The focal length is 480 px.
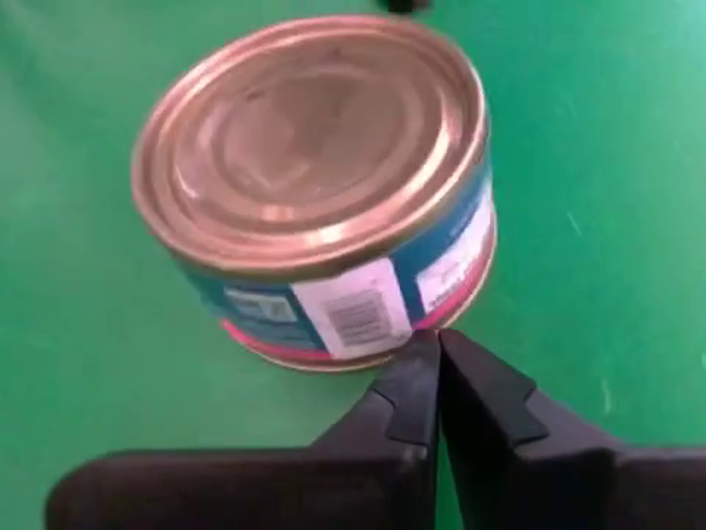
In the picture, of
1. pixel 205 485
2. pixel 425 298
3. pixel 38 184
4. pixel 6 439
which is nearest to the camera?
pixel 205 485

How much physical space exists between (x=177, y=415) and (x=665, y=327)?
0.120 metres

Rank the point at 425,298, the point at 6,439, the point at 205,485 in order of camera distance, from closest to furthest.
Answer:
the point at 205,485, the point at 425,298, the point at 6,439

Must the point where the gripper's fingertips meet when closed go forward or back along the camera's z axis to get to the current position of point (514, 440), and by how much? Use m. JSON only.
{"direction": "back", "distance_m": 0.050}

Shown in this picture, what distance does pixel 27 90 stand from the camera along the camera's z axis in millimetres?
220

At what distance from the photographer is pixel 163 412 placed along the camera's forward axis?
4.85 inches

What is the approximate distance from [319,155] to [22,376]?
0.351 feet

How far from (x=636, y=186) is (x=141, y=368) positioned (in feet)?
0.475

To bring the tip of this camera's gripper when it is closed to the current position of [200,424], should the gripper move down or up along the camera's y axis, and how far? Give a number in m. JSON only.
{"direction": "down", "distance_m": 0.020}

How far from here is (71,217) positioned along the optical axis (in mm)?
170

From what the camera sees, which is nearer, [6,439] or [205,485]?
[205,485]

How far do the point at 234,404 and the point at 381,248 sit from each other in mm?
61

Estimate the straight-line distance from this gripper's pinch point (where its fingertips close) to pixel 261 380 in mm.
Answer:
47

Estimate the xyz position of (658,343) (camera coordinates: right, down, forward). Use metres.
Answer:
(0.071, 0.018, 0.105)

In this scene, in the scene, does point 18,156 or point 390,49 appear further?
point 18,156

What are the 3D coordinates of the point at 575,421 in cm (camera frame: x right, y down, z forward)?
(3.0, 2.1, 6.1)

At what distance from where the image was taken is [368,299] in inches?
3.73

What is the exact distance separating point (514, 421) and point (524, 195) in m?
0.089

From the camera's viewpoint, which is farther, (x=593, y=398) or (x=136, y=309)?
(x=136, y=309)

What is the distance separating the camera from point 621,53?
6.22 inches

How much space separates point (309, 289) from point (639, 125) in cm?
11.8

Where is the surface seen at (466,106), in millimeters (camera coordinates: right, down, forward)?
(23, -32, 96)

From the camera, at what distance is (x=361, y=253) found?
0.086 m

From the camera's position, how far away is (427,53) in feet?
0.342

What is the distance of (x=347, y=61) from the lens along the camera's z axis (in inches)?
4.30

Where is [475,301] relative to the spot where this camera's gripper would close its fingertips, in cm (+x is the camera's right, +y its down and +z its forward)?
(1.1, -1.0, 1.3)

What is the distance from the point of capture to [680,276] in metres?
0.112
